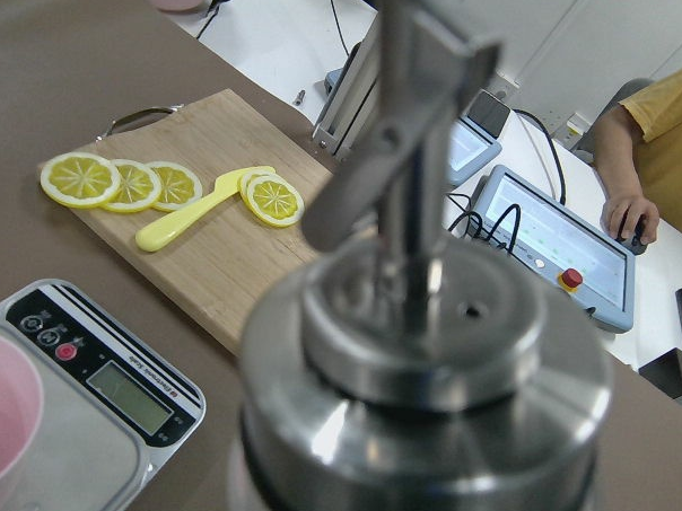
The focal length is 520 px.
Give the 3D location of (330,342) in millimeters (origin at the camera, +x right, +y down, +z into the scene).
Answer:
(-2, 19, 115)

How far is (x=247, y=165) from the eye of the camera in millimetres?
520

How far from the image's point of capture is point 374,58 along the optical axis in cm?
52.1

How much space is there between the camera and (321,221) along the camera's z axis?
12.1cm

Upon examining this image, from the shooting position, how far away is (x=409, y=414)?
0.107 meters

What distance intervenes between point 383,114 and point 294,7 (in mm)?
1051

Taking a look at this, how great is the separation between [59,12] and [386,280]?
2.004 ft

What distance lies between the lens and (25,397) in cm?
22.9

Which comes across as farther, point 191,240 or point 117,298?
point 191,240

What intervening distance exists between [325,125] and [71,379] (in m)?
0.382

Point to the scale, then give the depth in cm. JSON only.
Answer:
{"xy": [116, 398], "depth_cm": 33.0}

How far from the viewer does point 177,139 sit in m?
0.502

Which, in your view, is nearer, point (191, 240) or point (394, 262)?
point (394, 262)

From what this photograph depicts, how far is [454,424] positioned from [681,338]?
968mm

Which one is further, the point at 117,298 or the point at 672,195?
the point at 672,195

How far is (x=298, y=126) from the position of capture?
24.00 inches

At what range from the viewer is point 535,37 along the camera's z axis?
2.161 meters

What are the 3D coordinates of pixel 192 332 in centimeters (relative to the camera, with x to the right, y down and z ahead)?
(-11.5, 5.9, 40.4)

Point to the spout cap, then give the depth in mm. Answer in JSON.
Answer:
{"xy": [422, 359], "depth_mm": 106}
